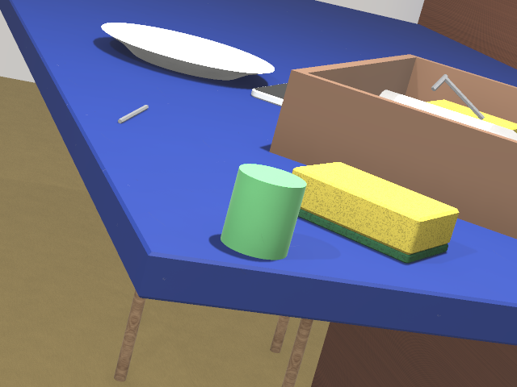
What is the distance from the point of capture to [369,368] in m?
2.630

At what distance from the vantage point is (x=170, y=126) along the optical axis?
101.7cm

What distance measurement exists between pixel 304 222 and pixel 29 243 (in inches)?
103.96

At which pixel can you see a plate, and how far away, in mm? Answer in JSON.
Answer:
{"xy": [187, 52], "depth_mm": 1401}

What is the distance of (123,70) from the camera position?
1.212 meters

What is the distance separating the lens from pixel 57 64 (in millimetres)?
1156

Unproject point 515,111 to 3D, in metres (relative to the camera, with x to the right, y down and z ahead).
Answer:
(0.287, -0.091, 1.301)

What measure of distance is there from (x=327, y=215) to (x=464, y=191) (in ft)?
0.583

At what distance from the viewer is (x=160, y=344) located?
2928 mm

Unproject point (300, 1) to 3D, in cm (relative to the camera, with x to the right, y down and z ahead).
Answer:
(8.9, -40.6, 246.2)

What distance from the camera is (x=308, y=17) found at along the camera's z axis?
7.178 feet

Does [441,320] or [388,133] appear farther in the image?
[388,133]

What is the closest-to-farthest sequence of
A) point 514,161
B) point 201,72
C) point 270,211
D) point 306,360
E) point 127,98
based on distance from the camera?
point 270,211 → point 514,161 → point 127,98 → point 201,72 → point 306,360

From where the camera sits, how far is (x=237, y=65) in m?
1.378

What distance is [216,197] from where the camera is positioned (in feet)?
2.750

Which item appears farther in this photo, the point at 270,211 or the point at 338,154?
the point at 338,154

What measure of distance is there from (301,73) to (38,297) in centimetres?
213.6

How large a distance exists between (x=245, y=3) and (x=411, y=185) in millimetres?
1217
